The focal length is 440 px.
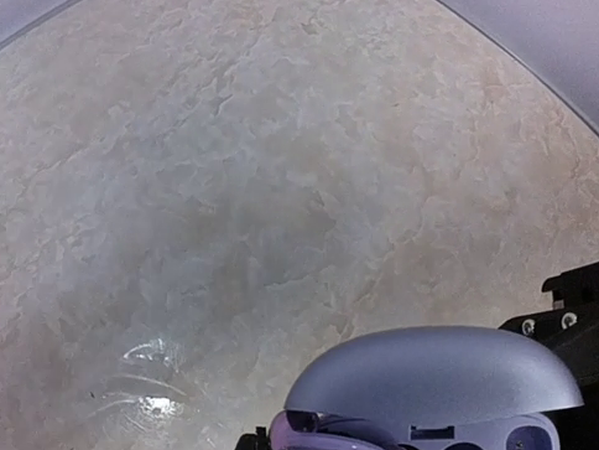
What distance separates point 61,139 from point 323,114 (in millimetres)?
246

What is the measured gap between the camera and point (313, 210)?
0.349 m

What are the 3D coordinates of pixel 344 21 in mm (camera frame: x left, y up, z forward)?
(-51, 226, 451)

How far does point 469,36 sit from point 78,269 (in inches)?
18.99

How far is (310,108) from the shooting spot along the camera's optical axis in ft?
1.289

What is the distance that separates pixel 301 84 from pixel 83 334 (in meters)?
0.292

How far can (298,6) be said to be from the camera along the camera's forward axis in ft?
1.496

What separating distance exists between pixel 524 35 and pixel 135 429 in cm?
62.2

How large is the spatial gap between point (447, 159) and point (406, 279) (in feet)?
0.412

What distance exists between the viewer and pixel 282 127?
15.02 inches

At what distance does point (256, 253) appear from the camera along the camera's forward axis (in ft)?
1.084

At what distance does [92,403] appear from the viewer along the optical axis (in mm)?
272

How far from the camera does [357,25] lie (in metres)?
0.450

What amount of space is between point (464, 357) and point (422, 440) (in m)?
0.024

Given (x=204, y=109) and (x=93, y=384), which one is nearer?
(x=93, y=384)

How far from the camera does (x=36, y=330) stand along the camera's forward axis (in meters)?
0.289

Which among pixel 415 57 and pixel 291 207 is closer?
pixel 291 207

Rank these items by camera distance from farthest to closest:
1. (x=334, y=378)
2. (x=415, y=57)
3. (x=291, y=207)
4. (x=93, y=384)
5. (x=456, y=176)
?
(x=415, y=57), (x=456, y=176), (x=291, y=207), (x=93, y=384), (x=334, y=378)

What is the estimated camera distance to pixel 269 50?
16.60 inches

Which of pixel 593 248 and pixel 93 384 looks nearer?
pixel 93 384

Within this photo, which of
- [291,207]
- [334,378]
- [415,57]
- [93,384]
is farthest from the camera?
[415,57]

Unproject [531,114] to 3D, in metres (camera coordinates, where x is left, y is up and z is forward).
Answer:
(-0.252, 0.120, 0.419)

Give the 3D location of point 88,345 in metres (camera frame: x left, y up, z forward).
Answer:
(0.156, -0.089, 0.290)
